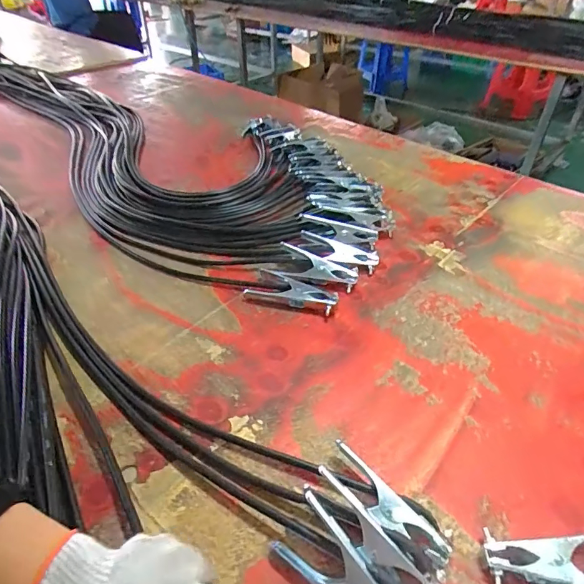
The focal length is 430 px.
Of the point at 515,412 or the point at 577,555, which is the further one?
the point at 515,412

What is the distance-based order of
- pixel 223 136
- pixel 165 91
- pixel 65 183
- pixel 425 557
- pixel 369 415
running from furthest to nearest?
pixel 165 91 → pixel 223 136 → pixel 65 183 → pixel 369 415 → pixel 425 557

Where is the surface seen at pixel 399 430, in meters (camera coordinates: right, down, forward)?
(0.122, 0.157, 0.488)

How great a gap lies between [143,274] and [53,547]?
1.493ft

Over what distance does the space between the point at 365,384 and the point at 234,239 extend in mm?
368

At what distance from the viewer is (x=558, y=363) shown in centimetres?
56.0

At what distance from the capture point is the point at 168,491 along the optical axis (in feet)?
1.42

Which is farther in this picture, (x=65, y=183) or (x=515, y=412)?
(x=65, y=183)

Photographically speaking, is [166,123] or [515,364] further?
[166,123]

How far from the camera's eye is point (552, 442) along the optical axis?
47.4 cm

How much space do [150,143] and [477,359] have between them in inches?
36.41

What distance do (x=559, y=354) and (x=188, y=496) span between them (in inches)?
19.60

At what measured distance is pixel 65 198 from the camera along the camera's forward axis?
0.85m

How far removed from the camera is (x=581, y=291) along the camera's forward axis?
66.6 centimetres

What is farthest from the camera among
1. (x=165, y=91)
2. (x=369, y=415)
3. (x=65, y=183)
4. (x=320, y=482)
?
(x=165, y=91)

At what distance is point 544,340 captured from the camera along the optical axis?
0.59 metres

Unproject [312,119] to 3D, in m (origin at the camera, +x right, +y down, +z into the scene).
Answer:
(0.060, -0.508, 1.262)

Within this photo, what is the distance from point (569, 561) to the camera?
36.6 centimetres

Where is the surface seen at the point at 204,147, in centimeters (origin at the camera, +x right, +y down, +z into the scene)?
(-22.4, -37.2, 110.5)

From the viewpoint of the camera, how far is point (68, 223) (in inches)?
31.54

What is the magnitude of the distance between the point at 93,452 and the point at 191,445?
105 mm

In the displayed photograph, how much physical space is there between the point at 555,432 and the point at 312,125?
1.01 metres

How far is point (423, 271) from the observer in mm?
717
